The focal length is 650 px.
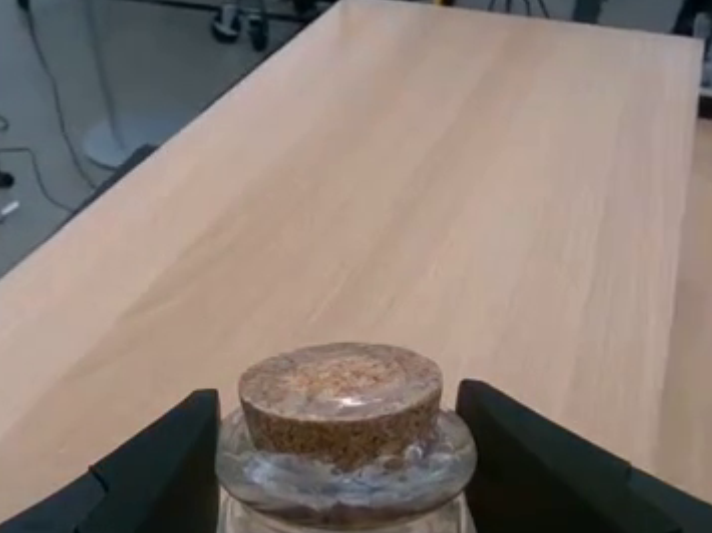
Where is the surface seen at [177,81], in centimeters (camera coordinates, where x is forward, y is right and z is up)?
(244.1, -68.0, 70.2)

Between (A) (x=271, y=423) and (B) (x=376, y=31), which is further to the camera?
(B) (x=376, y=31)

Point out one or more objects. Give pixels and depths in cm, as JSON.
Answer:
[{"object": "cork stopper", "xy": [341, 401], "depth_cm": 8.6}]

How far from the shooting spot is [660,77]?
32.3 cm

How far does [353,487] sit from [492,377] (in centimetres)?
10.4

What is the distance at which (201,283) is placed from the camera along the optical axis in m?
0.203

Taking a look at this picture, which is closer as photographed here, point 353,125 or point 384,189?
point 384,189

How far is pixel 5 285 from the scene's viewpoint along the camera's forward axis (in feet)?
0.656

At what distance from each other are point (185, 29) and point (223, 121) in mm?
2807

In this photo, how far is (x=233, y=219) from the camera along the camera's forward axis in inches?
9.04

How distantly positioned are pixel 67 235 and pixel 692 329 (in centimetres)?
35.5

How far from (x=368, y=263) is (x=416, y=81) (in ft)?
0.456

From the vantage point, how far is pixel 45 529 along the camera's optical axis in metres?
0.056

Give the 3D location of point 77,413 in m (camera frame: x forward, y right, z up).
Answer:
(0.162, -0.073, -0.039)

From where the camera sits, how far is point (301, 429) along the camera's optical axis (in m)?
0.082

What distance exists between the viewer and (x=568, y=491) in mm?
71

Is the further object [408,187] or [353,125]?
[353,125]

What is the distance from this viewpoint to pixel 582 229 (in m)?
0.231
